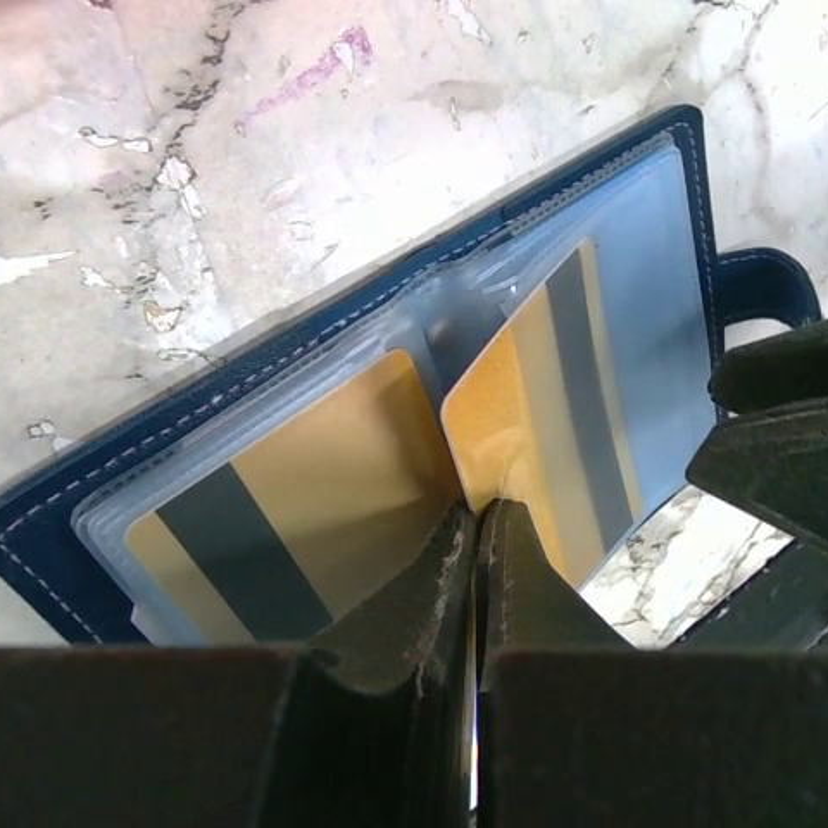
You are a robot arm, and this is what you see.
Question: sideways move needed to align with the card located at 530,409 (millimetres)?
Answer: right by 9 mm

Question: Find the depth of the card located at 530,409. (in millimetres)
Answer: 154 mm

